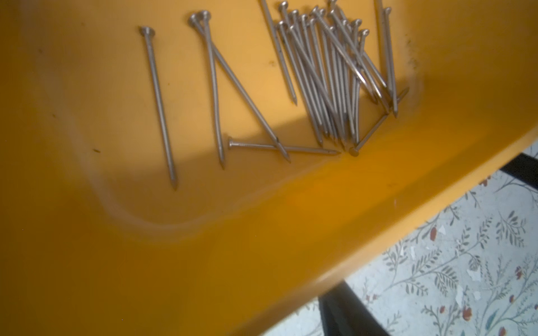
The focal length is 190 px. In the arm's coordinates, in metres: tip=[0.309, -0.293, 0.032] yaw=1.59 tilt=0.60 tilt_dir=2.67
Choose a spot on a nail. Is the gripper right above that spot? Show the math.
Nail: pixel (146, 30)
Spot straight below the gripper: (260, 260)
Offset right in the image ≈ -0.058 m
Offset up in the image ≈ 0.112 m
Image right, in the arm's axes = (cos(yaw), sin(yaw)) = (cos(1.59), sin(1.59)) = (-0.019, 1.000)
Image up, in the arm's axes = (-sin(yaw), cos(yaw)) = (-1.000, -0.019)
Move = offset right × image right + offset up × image up = -0.058 × (-0.019, 1.000) + 0.112 × (-1.000, -0.019) = (-0.111, -0.060) m
New position = tip + move = (0.309, -0.293) + (-0.111, -0.060) = (0.198, -0.353) m
Distance to move = √((-0.111)² + (-0.060)²) = 0.126 m
Lined up (within 0.02 m)? 0.126 ≥ 0.02, so no
